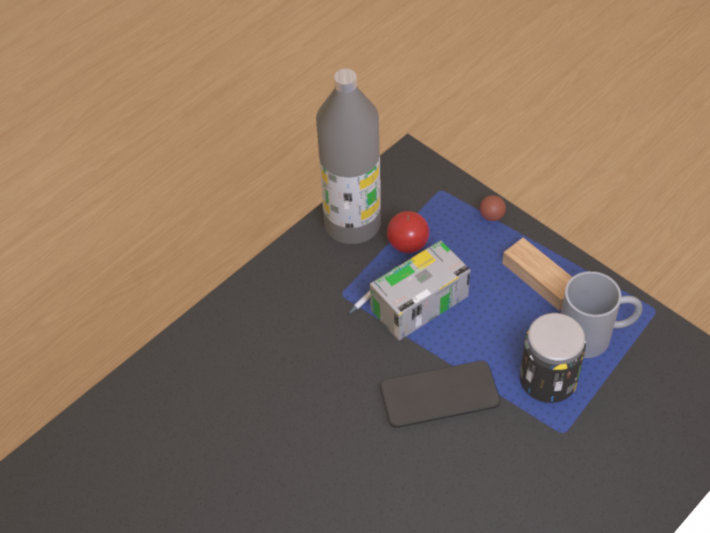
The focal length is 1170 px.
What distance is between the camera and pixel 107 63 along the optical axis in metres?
3.242

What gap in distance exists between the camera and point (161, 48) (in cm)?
327.2

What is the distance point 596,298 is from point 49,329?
1494 millimetres

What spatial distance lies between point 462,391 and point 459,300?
0.512ft

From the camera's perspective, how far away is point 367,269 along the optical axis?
69.53 inches

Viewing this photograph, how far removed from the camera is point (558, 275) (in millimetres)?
1714

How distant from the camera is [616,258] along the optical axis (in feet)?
9.148

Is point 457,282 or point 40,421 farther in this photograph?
point 40,421

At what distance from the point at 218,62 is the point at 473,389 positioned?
1.846 m

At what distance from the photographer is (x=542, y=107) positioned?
3093mm

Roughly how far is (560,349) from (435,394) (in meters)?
0.193

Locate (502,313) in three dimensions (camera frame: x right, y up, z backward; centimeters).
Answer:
(21.6, -6.8, -171.1)

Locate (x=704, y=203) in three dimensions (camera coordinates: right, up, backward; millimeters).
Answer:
(860, 154, -2881)

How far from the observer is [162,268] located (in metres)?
2.811

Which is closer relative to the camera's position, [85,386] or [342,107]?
[342,107]

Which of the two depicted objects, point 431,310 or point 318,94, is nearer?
point 431,310

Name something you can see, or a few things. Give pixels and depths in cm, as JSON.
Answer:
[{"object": "block", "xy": [537, 271], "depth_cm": 172.0}, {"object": "bottle", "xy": [349, 162], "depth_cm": 164.6}]

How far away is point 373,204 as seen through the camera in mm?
1745
